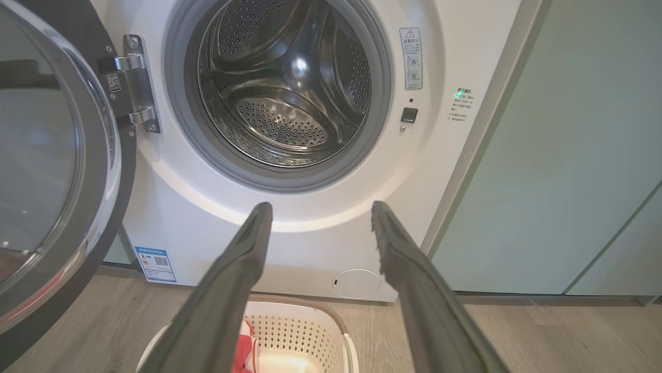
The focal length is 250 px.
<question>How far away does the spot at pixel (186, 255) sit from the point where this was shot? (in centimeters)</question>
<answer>That's 53.4 centimeters.</answer>
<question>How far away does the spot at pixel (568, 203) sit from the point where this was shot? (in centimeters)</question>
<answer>That's 47.4 centimeters.</answer>
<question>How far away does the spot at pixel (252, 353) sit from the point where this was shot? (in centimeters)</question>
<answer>That's 45.3 centimeters.</answer>
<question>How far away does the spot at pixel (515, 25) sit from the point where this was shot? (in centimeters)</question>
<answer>That's 31.5 centimeters.</answer>
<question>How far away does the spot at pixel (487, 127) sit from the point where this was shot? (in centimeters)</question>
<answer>That's 39.5 centimeters.</answer>
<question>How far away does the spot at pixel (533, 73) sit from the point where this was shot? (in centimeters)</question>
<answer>That's 34.5 centimeters.</answer>
